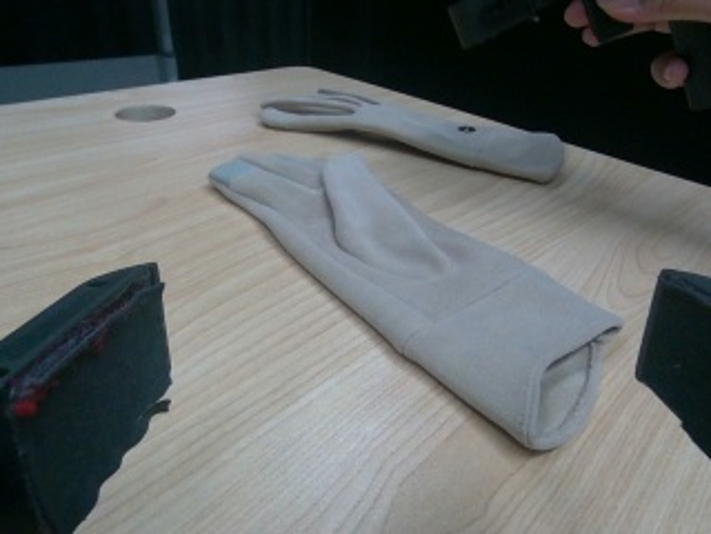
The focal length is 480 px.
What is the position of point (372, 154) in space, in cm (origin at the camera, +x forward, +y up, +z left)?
(36.8, 8.6, -1.3)

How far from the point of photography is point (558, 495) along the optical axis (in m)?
0.143

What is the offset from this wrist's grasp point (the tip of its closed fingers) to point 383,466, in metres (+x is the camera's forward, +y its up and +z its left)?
(0.034, -0.054, 0.002)

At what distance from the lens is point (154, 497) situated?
13.5 centimetres

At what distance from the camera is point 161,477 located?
0.459ft

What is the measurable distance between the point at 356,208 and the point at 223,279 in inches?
3.53

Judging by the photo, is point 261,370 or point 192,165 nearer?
point 261,370

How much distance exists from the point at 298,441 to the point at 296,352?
0.133 ft

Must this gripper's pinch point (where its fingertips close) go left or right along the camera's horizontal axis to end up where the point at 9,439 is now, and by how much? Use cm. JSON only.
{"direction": "left", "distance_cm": 5.0}

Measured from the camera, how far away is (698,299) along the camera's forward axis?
78mm

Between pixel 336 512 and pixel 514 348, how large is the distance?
100 mm

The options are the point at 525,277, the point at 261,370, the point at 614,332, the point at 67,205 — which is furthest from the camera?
the point at 67,205

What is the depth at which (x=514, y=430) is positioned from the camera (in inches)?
6.31

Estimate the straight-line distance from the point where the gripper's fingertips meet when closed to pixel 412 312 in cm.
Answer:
10.0

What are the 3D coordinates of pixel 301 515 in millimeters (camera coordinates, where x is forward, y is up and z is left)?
(134, -69, 15)

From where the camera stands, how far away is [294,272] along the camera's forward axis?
233 millimetres

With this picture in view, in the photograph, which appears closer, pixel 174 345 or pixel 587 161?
pixel 174 345

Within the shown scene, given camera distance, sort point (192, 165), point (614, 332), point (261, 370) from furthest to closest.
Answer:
point (192, 165)
point (614, 332)
point (261, 370)

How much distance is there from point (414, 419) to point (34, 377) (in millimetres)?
127

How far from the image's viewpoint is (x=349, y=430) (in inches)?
6.22

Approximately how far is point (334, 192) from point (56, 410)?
0.237 m

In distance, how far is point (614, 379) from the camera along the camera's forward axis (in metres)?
0.185

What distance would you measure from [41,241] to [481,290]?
218 mm

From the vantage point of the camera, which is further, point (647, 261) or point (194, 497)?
point (647, 261)

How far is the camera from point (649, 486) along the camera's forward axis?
0.147 m

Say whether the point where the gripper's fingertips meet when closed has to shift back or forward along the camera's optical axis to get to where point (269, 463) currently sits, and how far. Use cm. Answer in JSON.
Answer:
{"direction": "forward", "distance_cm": 3.2}

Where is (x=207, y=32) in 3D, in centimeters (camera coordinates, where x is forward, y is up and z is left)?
(101.6, 49.5, 31.2)
